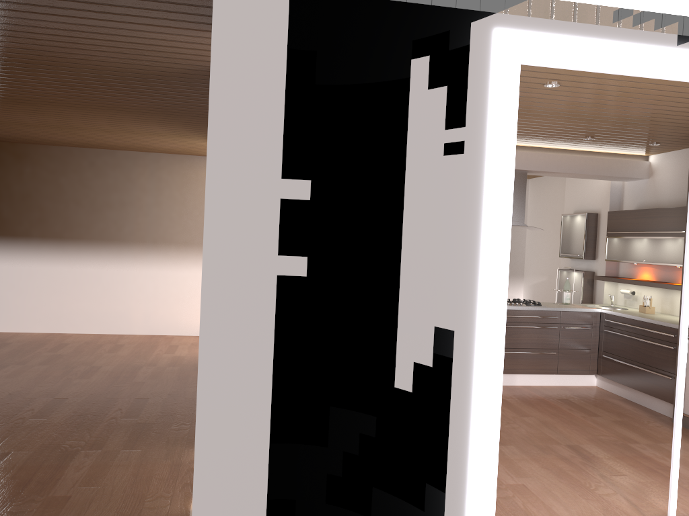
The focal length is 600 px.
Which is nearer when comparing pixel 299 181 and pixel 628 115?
pixel 299 181

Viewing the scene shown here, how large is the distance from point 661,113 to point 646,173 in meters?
2.28

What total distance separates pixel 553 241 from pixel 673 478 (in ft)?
19.9

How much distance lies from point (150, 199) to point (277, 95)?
6558 millimetres

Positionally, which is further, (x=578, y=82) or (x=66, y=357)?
(x=66, y=357)

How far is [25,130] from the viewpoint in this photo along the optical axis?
730 centimetres

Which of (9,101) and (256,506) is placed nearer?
(256,506)

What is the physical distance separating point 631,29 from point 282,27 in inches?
70.0

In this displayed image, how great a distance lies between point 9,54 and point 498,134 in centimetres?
331

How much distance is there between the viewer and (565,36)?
2987 millimetres

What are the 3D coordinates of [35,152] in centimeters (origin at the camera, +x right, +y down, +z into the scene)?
(-440, -150, 850)

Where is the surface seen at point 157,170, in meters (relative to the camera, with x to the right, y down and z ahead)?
(-2.76, -1.29, 8.80)

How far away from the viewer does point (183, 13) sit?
312 centimetres

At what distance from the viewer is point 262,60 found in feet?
8.98

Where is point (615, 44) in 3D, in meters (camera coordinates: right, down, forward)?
(1.38, -1.09, 3.04)

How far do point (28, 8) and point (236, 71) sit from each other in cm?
135

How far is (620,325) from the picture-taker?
6432 millimetres

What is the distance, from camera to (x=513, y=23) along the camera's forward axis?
2.94m

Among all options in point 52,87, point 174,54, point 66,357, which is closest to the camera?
point 174,54

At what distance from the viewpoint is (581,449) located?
468 centimetres

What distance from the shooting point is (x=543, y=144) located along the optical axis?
6539mm

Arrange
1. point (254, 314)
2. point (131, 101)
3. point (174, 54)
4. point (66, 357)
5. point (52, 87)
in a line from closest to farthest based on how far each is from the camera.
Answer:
point (254, 314), point (174, 54), point (52, 87), point (131, 101), point (66, 357)

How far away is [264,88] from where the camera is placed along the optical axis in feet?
9.00
